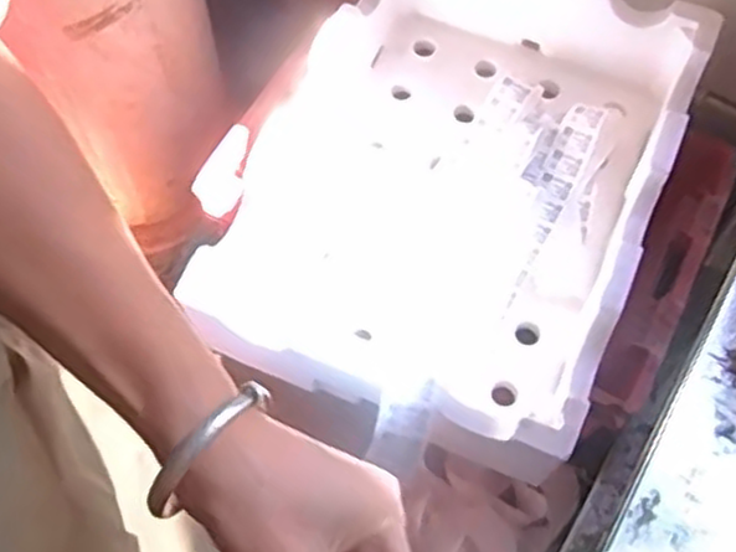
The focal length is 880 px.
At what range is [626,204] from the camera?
105.4 cm

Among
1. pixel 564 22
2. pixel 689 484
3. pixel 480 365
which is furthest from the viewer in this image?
pixel 564 22

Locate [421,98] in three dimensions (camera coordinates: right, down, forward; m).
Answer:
(0.074, -0.246, 1.206)

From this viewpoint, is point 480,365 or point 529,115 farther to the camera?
point 529,115

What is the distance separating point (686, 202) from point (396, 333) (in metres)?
0.43

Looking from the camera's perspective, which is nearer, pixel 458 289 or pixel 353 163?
pixel 458 289

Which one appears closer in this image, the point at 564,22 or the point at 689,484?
the point at 689,484

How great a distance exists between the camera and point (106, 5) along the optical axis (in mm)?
1063

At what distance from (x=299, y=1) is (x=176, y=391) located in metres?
1.32

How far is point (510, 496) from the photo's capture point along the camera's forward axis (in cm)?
128.1

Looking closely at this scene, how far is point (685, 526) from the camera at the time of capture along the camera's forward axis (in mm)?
464

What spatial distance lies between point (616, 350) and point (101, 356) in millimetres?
846

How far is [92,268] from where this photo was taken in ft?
1.14

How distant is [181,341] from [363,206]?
0.83 metres

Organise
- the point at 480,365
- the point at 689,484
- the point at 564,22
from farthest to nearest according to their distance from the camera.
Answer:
the point at 564,22 → the point at 480,365 → the point at 689,484

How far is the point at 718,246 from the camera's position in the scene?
102.9 centimetres

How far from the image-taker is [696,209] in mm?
1151

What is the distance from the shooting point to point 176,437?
13.41 inches

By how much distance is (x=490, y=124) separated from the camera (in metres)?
1.18

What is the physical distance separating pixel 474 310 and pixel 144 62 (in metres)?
0.55

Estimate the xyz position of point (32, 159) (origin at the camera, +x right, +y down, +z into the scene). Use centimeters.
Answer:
(-13.4, -4.7, 34.9)

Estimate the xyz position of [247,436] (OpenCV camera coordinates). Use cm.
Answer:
(-4.6, 6.1, 34.0)

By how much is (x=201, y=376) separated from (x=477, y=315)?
74.8cm
